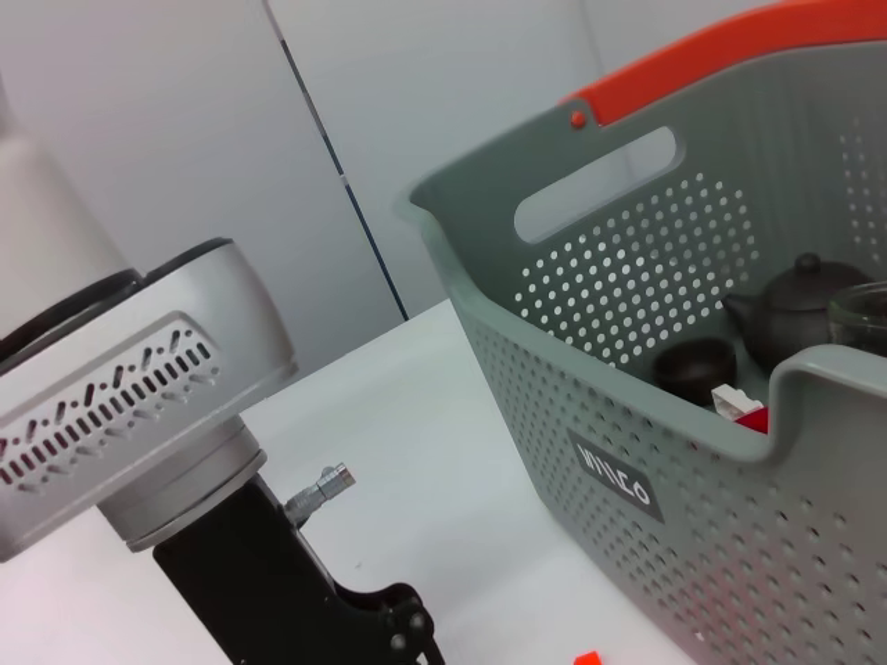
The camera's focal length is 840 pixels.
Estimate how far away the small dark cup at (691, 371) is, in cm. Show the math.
Real span ≈ 4.8 cm
Endpoints: (653, 371), (736, 371)
Apparent span = 736 − 653 = 83 px
Distance from the camera = focal length × real span ÷ apparent span = 840 × 4.8 ÷ 83 = 48.6 cm
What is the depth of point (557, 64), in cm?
87.0
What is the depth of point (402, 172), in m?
0.871
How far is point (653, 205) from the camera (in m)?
0.493
